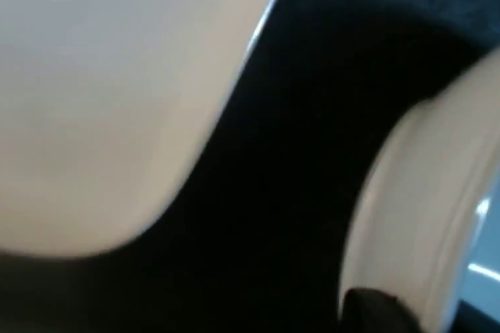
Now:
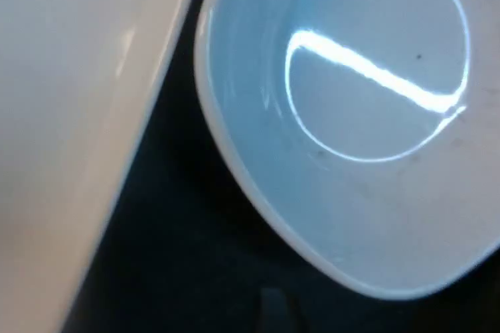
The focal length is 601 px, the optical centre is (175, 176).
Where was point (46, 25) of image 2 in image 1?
out of view
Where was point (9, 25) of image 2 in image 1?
out of view
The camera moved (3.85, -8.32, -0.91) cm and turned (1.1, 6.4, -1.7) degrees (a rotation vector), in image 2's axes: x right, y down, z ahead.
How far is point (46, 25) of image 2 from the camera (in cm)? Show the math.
Match in image 1: out of view, so can't triangulate
Depth ≈ 17.1 cm
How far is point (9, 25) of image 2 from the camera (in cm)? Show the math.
Match in image 1: out of view, so can't triangulate
Depth ≈ 17.0 cm
